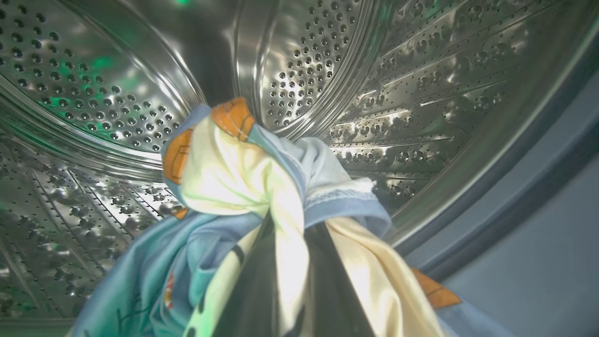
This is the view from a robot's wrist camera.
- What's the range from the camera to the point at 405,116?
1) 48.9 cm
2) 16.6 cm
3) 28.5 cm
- 3
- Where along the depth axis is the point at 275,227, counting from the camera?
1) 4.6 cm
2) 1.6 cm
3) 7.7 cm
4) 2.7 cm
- 3
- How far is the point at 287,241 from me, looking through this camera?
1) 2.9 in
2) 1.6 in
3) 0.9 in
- 1
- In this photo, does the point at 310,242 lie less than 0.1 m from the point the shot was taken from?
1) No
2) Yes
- 2
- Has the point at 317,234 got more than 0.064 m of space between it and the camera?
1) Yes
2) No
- 1
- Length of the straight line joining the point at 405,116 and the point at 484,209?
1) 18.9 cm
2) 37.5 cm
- 1
